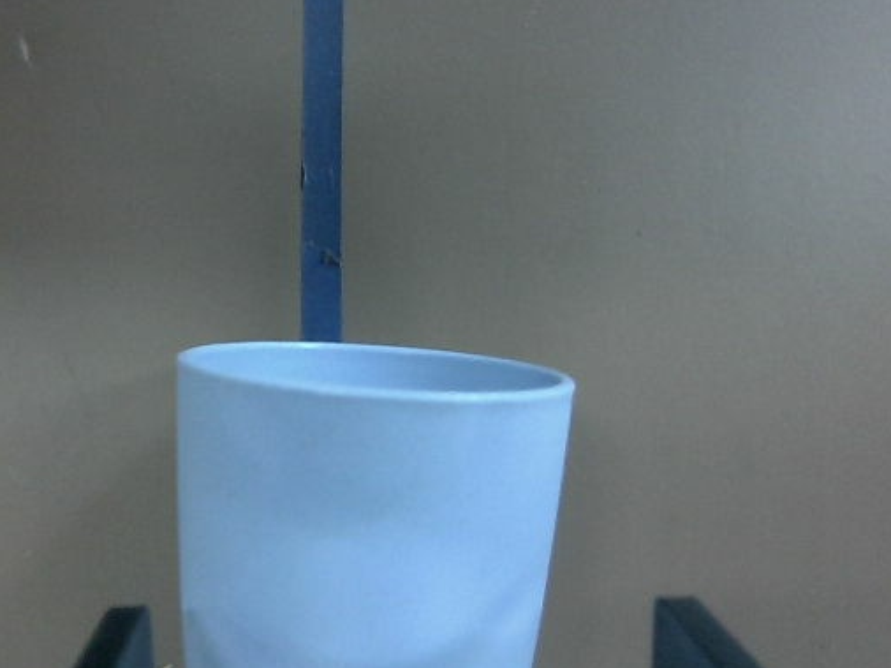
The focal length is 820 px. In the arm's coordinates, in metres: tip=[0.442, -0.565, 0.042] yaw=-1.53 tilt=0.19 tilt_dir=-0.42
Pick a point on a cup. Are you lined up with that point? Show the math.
Cup: at (370, 487)
Spot straight below the gripper: (397, 621)
Gap right in the picture ~ -0.006 m
Gap up in the picture ~ 0.028 m
Picture right, in the arm's axes = (cos(yaw), sin(yaw)) = (cos(-1.53), sin(-1.53)) = (0.041, -0.999)
Picture up, in the arm's axes = (-sin(yaw), cos(yaw)) = (0.999, 0.041)
Move = gap right * picture right + gap up * picture up = -0.006 * (0.041, -0.999) + 0.028 * (0.999, 0.041) = (0.028, 0.007) m
Target = tip + move = (0.442, -0.565) + (0.028, 0.007) = (0.470, -0.558) m
Length of the move = sqrt(0.028**2 + 0.007**2) = 0.029 m
Lined up (within 0.02 m)? 0.029 >= 0.02, so no
